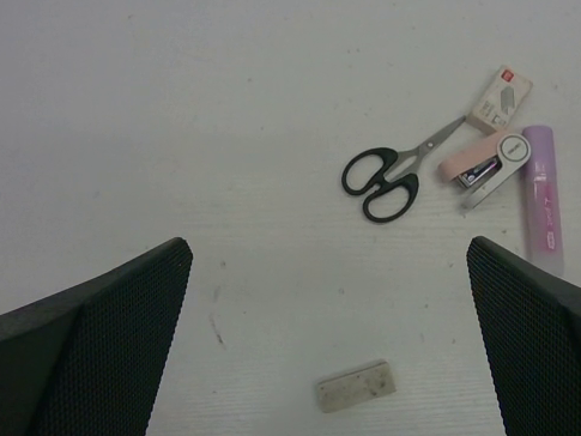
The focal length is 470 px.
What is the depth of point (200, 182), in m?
0.37
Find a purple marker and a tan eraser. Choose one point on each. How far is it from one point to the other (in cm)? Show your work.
Purple marker: at (542, 203), depth ~ 35.3 cm
Tan eraser: at (491, 114), depth ~ 36.8 cm
Difference across the image ~ 7.7 cm
Depth difference = 36.8 - 35.3 = 1.5 cm
Total distance = sqrt(difference across the image**2 + depth difference**2) = sqrt(7.7**2 + 1.5**2) = 7.8 cm
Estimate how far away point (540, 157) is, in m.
0.36
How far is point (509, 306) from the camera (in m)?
0.11
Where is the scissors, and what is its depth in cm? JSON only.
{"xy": [406, 180], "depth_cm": 36.8}
